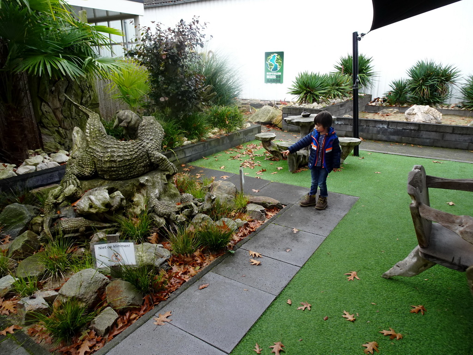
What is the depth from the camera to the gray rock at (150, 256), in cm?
322.3
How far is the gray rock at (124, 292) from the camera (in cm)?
274.8
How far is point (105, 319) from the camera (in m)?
2.523
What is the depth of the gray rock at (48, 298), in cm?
276.6
